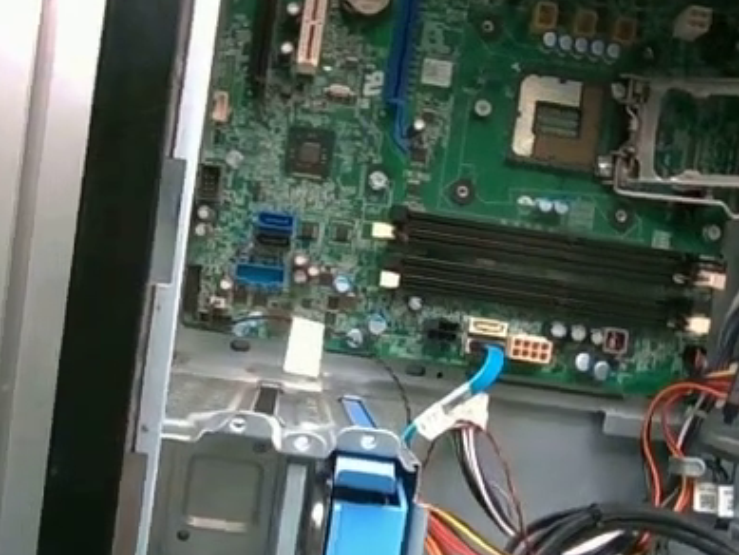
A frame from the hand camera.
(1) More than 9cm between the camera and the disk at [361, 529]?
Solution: yep
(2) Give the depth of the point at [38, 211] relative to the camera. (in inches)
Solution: Estimated at 13.7in.
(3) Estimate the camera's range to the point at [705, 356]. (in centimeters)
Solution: About 35.7cm.
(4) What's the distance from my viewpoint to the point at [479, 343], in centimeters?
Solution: Somewhere near 34.3cm.
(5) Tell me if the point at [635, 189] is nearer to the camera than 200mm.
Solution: nope
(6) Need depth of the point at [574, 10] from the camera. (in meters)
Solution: The depth is 0.357m.
